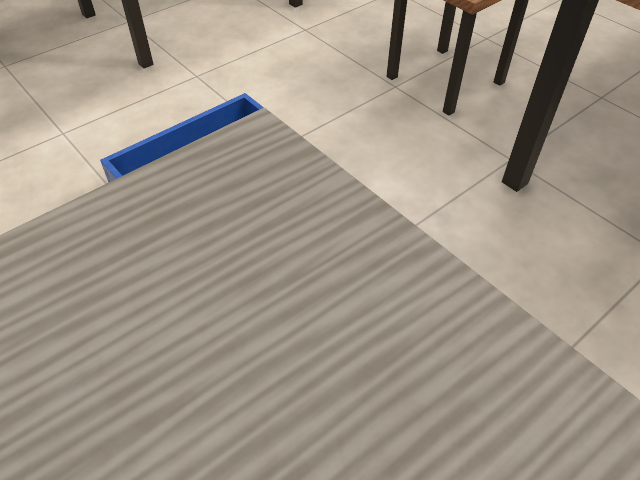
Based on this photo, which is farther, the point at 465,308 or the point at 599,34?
the point at 599,34

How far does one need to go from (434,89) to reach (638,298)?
1.160 meters

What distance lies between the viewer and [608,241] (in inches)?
73.03

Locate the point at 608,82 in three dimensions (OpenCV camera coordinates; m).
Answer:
(1.228, -0.670, 2.438)

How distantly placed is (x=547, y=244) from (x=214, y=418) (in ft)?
4.858

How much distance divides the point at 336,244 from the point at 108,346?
0.330m

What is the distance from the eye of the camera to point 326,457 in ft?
2.038

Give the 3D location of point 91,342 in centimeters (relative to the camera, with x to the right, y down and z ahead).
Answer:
(-28.4, 12.8, 71.3)

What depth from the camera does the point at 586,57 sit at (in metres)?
2.564

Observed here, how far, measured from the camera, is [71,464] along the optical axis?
615 mm

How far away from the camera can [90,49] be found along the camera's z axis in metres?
2.589

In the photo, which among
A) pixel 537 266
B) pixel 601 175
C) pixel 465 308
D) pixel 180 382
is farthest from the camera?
pixel 601 175

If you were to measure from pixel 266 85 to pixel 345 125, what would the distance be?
0.420 metres

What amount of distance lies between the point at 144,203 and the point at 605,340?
134.7 cm

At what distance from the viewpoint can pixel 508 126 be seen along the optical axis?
2.240 meters

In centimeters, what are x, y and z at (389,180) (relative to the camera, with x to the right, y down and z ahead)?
(24.7, -21.2, 203.7)

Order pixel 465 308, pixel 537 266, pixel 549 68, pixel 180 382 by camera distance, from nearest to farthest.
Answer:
pixel 180 382 < pixel 465 308 < pixel 549 68 < pixel 537 266

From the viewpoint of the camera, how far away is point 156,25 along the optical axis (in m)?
2.729

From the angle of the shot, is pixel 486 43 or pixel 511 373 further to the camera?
pixel 486 43

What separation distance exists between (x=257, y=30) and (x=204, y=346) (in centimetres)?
229.2

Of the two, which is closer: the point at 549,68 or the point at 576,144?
the point at 549,68

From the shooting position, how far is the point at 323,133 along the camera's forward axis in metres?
2.207

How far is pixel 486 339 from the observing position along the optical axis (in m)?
0.718
